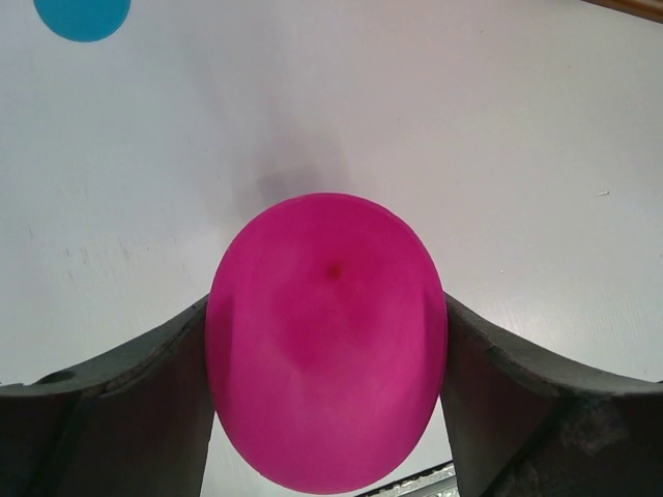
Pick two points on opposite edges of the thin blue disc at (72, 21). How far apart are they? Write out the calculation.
Real size ≈ 6.2 cm
Edges: (44, 21), (123, 21)
Apparent size = 123 - 44 = 79 px
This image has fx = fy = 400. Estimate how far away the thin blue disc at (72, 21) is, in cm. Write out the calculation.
Distance from the camera = focal length · real size / apparent size = 400 · 6.2 / 79 = 31.4 cm
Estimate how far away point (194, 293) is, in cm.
33.4
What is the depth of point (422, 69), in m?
0.340
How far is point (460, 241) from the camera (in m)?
0.345
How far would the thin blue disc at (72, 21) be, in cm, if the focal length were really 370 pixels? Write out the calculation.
Distance from the camera = focal length · real size / apparent size = 370 · 6.2 / 79 = 29.0 cm
